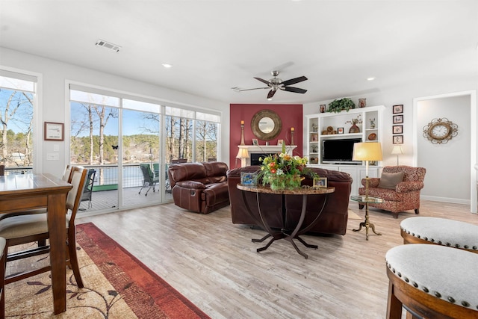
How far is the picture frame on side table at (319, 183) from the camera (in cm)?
265.0
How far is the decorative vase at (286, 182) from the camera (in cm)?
246.3
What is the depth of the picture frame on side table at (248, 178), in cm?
286.9
